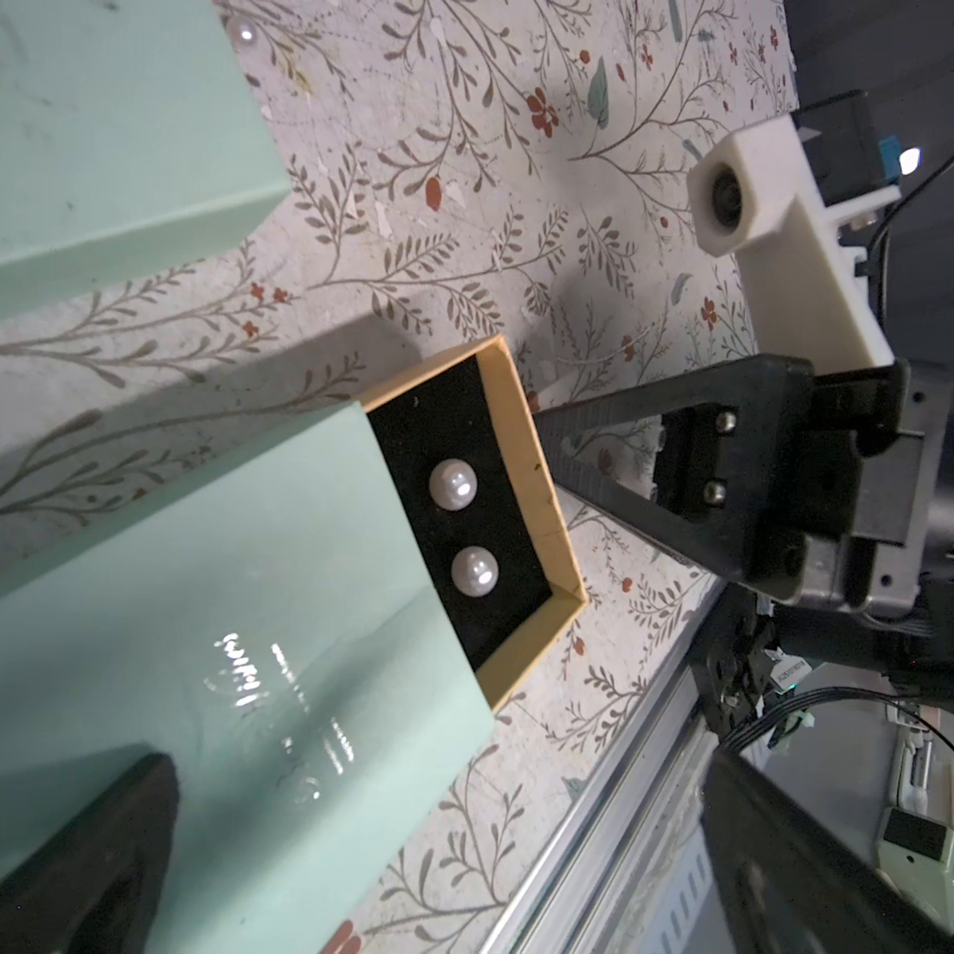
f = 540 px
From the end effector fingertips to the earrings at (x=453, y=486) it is 0.08 m.
